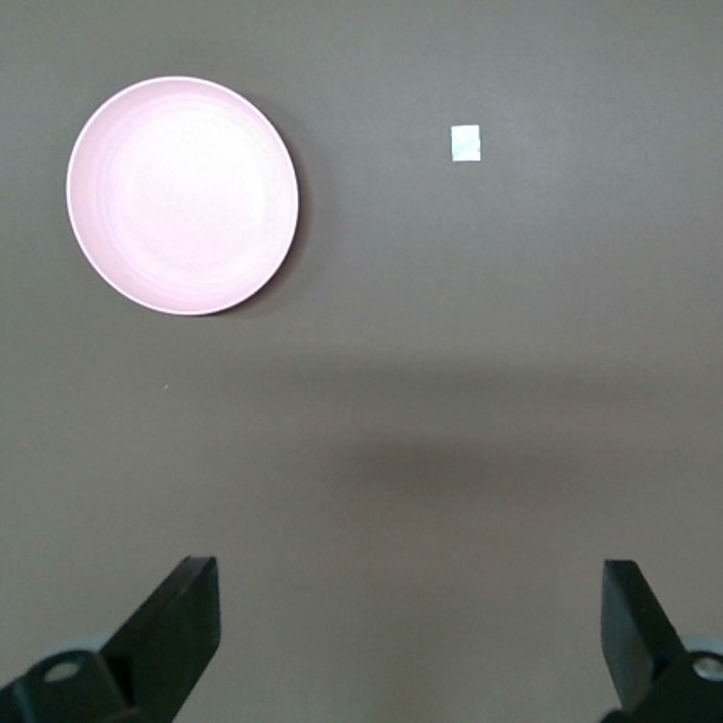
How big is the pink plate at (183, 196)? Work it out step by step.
Physical span ≈ 20.0 cm
Opposite edges: (182, 77), (182, 313)
Span in pixels = 313 − 77 = 236 px
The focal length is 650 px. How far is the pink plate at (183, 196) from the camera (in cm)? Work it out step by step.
Depth = focal length × physical span ÷ span in pixels = 650 × 20.0 ÷ 236 = 55.1 cm
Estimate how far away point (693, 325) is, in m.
0.57
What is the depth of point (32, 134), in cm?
56.8
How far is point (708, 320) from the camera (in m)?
0.57
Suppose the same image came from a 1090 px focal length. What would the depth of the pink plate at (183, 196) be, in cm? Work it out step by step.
Depth = focal length × physical span ÷ span in pixels = 1090 × 20.0 ÷ 236 = 92.4 cm
